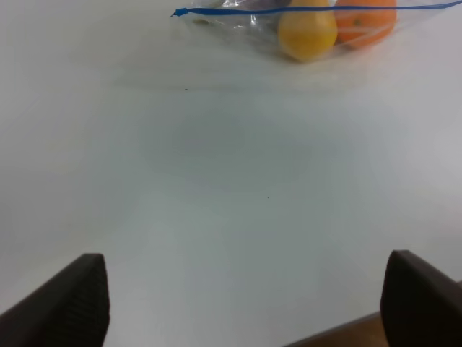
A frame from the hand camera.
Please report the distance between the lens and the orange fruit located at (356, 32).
48.4cm
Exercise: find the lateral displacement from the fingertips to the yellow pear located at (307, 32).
right: 7.4cm
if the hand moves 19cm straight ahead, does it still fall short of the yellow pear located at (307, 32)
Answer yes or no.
yes
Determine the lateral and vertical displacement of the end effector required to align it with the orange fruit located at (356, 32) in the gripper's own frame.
right: 13.3cm; up: 3.0cm
